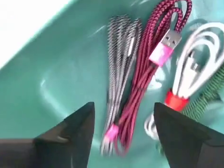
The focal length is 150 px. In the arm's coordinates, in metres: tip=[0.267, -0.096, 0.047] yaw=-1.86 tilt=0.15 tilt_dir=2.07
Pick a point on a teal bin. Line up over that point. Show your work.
Teal bin: pixel (32, 58)
Where the gripper would land: (129, 80)
Error right in the image ~ -0.105 m
Error up in the image ~ 0.018 m
Image right, in the arm's axes = (cos(yaw), sin(yaw)) = (cos(-1.86), sin(-1.86)) = (-0.285, -0.958)
Image up, in the arm's axes = (-sin(yaw), cos(yaw)) = (0.958, -0.285)
Move = error right * image right + error up * image up = -0.105 * (-0.285, -0.958) + 0.018 * (0.958, -0.285) = (0.047, 0.095) m
Target = tip + move = (0.267, -0.096) + (0.047, 0.095) = (0.314, -0.001) m
Distance to move = sqrt(0.047**2 + 0.095**2) = 0.106 m
Lined up to begin with (within 0.02 m)? 0.106 >= 0.02, so no
